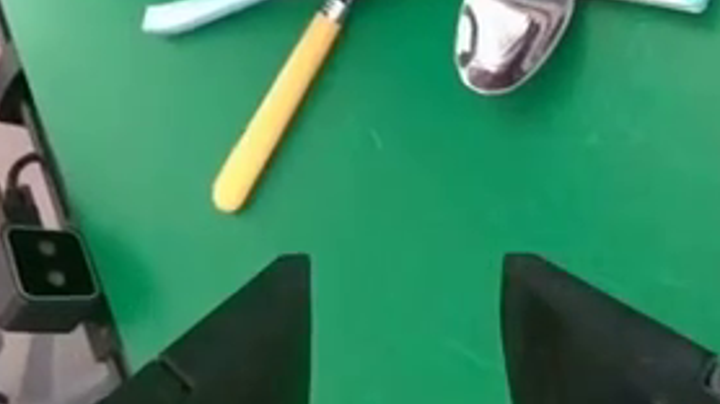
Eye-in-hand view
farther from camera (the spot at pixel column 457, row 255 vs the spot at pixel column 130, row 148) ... the spot at pixel column 130, row 148
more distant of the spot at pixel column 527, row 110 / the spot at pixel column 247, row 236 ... the spot at pixel column 247, row 236
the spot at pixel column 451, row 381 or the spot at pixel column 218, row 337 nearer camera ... the spot at pixel column 218, row 337
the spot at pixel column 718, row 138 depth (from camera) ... 25.9 cm
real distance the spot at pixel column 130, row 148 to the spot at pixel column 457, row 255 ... 19.4 cm
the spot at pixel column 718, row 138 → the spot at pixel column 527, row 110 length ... 6.4 cm
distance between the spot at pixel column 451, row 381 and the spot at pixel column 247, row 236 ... 11.4 cm
